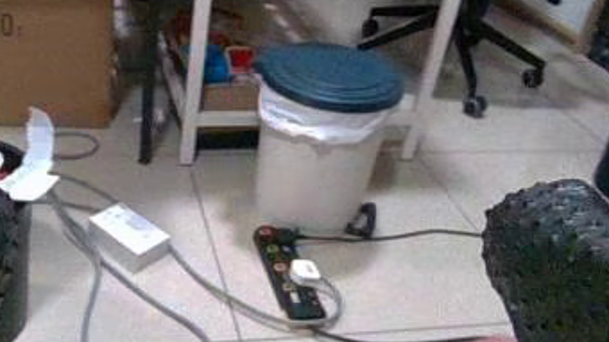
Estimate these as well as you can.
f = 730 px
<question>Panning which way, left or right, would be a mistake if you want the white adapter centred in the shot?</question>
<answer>right</answer>
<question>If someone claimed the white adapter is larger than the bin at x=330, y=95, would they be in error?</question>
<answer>yes</answer>
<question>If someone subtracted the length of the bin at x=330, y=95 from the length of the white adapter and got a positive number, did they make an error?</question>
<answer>yes</answer>
